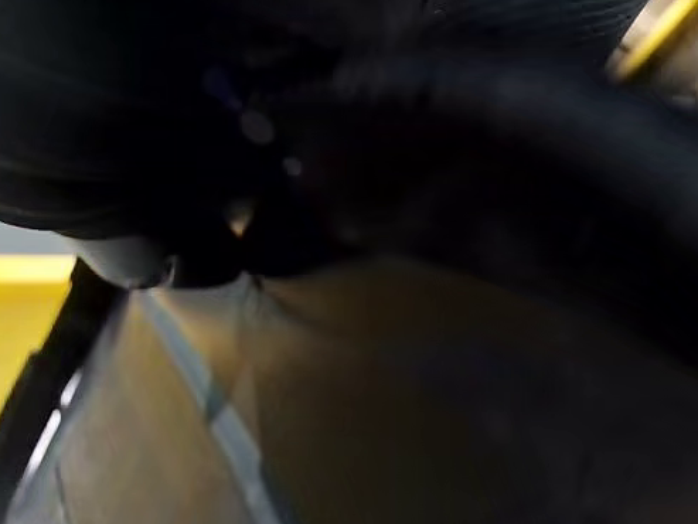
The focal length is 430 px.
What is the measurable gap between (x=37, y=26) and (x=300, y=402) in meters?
0.077

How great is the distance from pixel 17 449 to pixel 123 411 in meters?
0.031

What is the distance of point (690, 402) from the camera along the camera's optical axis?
0.355 feet

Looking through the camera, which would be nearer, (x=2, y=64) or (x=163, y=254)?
(x=2, y=64)

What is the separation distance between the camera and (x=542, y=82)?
7.2 cm

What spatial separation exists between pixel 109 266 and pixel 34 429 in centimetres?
6.0

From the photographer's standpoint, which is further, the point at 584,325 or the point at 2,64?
the point at 584,325

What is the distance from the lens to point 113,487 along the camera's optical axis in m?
0.093

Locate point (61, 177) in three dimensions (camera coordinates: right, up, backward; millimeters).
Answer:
(-42, 12, -65)

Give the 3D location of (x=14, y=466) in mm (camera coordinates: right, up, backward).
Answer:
(-81, -50, -106)

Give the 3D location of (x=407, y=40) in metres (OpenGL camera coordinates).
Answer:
(0.009, 0.034, -0.067)

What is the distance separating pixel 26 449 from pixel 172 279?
0.061 m

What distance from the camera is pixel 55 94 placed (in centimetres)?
6.5

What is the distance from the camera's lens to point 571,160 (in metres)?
0.074

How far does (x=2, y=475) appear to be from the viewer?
0.105 meters

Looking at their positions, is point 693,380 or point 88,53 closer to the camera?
point 88,53

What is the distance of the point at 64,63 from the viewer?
2.45 inches

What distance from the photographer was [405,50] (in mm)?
70

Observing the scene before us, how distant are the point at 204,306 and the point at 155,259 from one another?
0.065 ft

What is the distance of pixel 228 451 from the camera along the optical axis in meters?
0.086
